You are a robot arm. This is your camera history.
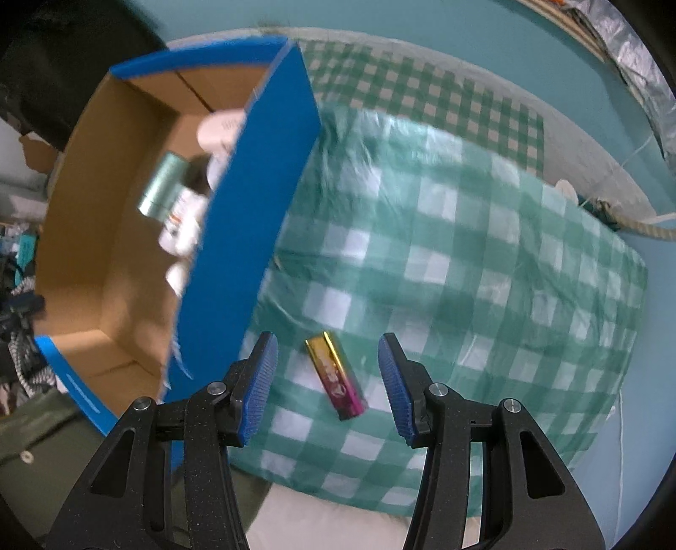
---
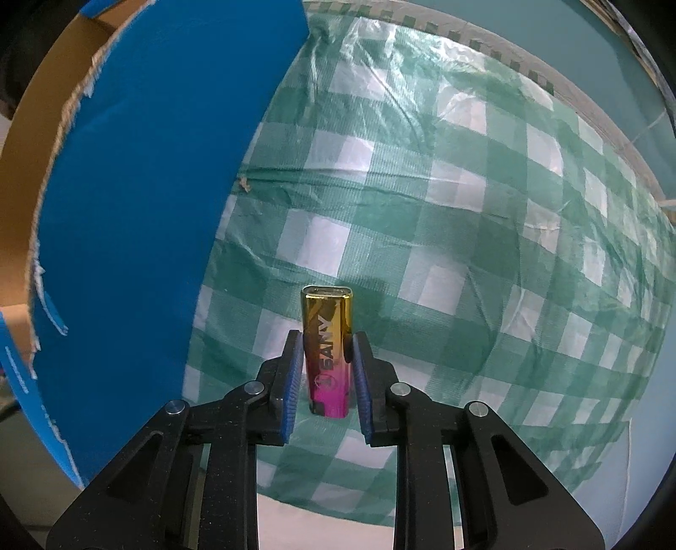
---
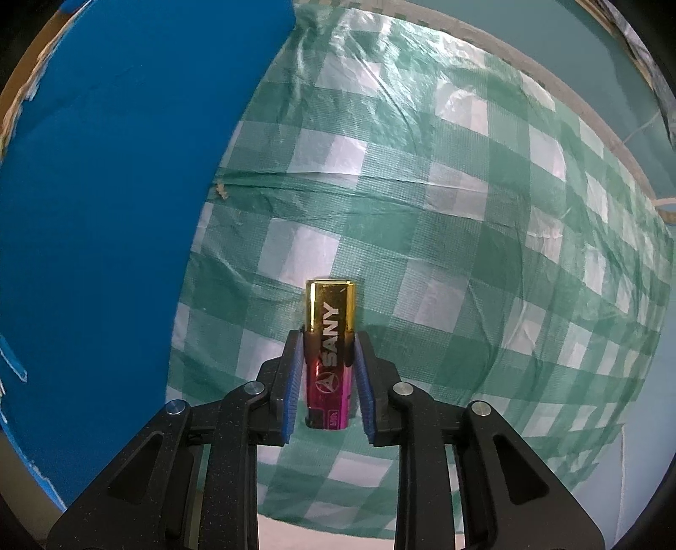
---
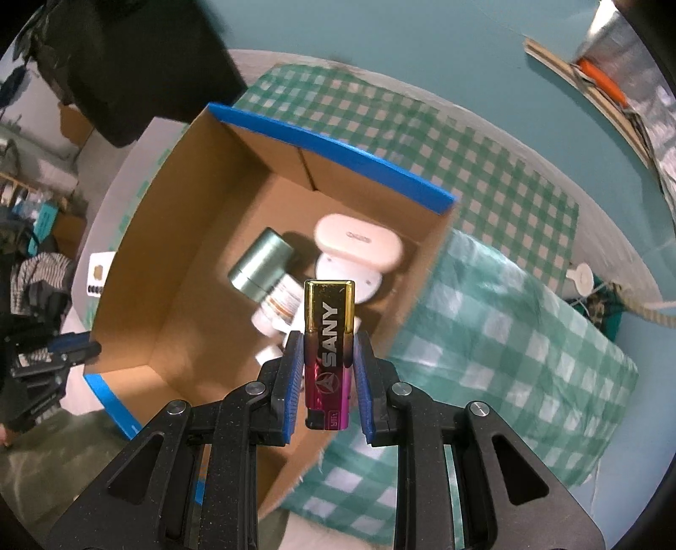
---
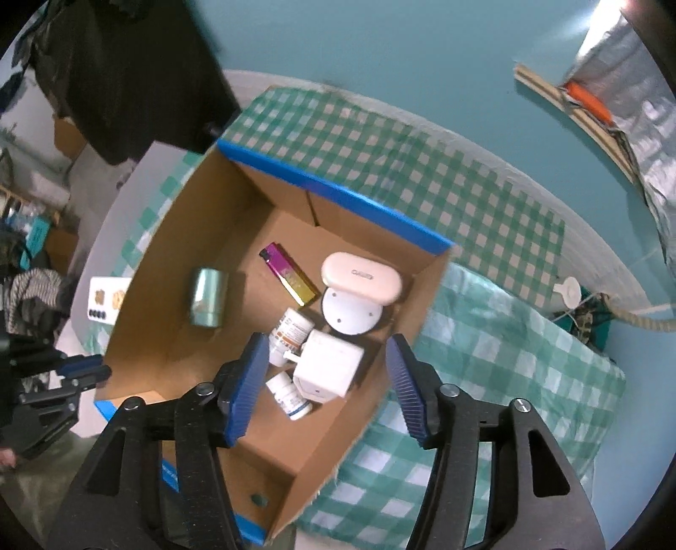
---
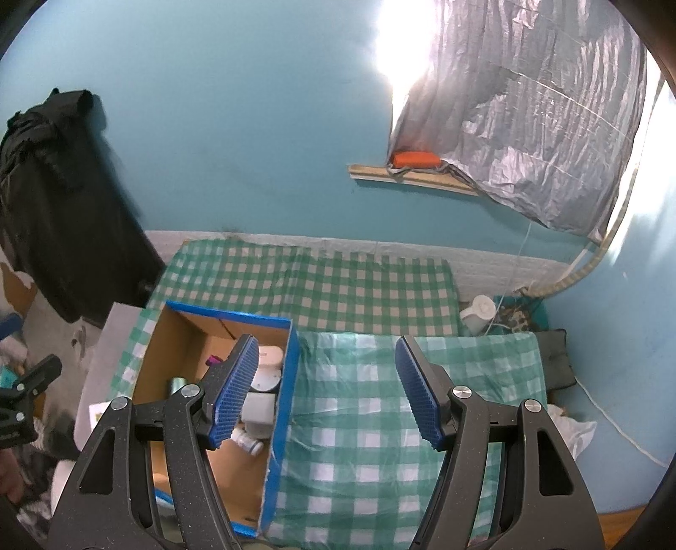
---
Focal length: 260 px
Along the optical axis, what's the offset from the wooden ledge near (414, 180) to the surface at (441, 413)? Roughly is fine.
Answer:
approx. -63 cm
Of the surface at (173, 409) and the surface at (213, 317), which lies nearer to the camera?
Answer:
the surface at (173, 409)
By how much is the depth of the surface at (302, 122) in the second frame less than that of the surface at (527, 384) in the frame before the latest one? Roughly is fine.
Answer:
10 cm
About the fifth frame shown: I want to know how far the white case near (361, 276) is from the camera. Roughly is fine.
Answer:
approx. 23 cm
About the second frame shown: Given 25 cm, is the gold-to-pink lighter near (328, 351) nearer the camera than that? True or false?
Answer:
true
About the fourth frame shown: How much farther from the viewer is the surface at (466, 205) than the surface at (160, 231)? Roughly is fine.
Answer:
approx. 37 cm
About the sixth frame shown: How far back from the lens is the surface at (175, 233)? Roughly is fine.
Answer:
approx. 107 cm
